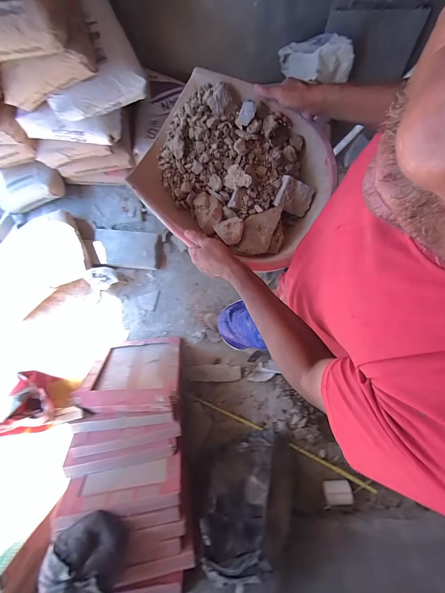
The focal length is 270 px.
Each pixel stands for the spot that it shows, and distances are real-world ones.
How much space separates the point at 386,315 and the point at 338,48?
1.67 meters

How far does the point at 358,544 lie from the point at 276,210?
1.32 meters

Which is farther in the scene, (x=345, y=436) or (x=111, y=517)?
(x=111, y=517)

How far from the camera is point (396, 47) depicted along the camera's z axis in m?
1.36

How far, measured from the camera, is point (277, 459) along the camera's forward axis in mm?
1154

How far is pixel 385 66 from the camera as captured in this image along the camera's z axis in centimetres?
137.6

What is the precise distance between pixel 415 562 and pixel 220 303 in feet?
4.03

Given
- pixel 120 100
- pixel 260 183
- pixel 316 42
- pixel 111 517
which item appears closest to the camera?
pixel 260 183

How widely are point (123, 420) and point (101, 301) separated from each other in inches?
26.23

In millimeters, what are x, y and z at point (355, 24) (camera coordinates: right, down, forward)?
(652, -1339, 1254)

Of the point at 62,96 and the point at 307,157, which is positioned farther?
the point at 62,96

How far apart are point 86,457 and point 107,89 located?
1.37 meters

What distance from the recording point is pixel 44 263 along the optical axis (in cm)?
137.4

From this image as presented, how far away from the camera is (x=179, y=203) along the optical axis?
63.2 cm

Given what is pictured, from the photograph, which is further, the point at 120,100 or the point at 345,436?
the point at 120,100

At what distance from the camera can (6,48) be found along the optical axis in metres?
0.77

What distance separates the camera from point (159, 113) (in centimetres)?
138.8

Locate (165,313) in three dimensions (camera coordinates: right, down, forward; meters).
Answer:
(-0.314, 0.078, 1.500)

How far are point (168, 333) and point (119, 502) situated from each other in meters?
0.72

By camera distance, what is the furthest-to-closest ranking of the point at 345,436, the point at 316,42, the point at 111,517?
the point at 316,42
the point at 111,517
the point at 345,436

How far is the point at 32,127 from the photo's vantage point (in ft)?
3.48

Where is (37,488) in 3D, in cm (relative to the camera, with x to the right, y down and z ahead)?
(-80.4, 82.2, 124.5)

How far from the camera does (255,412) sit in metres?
1.40
